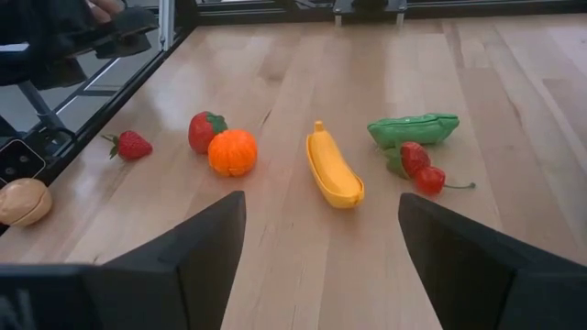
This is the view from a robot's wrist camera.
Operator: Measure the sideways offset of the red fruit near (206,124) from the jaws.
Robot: 10.7 cm left.
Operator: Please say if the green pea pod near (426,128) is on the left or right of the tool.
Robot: Right.
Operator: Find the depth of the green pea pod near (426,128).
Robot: Approx. 30.5 cm.
